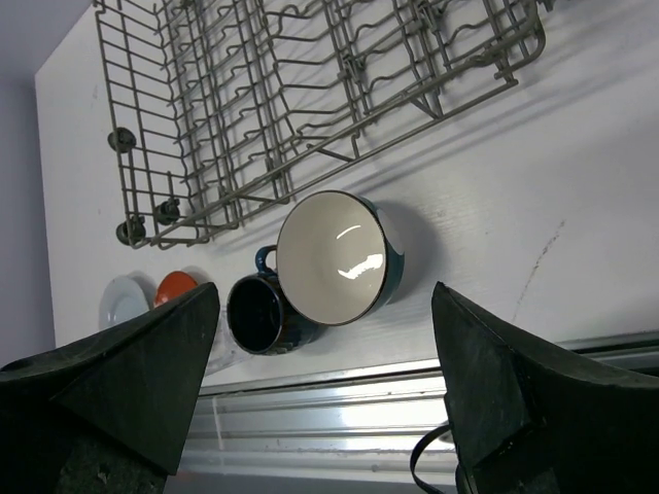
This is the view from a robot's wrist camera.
Relative to the gripper's fingertips, which is closer, the mug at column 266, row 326 or the rack at column 232, row 93? Answer: mug
is the red-orange plate at column 177, row 282 farther than 0.88 m from the gripper fingertips, measured straight-line? True or false? Answer: False.
